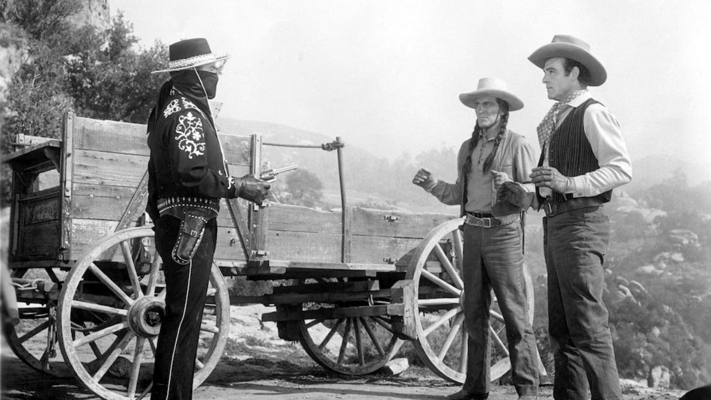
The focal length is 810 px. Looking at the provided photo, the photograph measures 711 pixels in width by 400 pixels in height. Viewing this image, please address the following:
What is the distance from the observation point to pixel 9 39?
72.7 feet

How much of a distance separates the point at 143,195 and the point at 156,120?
141 centimetres

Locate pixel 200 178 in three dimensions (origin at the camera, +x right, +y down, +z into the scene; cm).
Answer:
(-75, -11, 389)

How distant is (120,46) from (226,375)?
2019 centimetres

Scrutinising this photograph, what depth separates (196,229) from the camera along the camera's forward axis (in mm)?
3906

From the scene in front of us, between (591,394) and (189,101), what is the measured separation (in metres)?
2.42

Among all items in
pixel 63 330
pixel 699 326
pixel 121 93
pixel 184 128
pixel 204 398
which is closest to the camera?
pixel 699 326

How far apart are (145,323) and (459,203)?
2243mm

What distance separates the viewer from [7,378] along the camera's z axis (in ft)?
5.33

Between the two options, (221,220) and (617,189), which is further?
(617,189)

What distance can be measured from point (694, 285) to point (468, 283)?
109 ft

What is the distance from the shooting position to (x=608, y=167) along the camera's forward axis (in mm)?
3760

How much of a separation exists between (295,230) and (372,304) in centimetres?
110

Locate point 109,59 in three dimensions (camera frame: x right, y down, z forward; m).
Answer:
(-7.56, -4.30, 24.78)

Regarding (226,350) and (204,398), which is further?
(226,350)

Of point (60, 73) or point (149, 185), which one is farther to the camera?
point (60, 73)

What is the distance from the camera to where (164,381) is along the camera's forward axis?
388 centimetres

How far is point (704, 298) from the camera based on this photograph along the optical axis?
10.1 ft

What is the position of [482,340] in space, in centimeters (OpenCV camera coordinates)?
(85, 94, 541)

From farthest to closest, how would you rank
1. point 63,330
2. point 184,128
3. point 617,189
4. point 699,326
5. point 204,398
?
1. point 617,189
2. point 204,398
3. point 63,330
4. point 184,128
5. point 699,326

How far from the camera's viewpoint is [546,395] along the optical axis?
19.1ft

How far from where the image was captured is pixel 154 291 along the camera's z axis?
18.1 ft

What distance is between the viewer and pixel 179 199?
3.98m
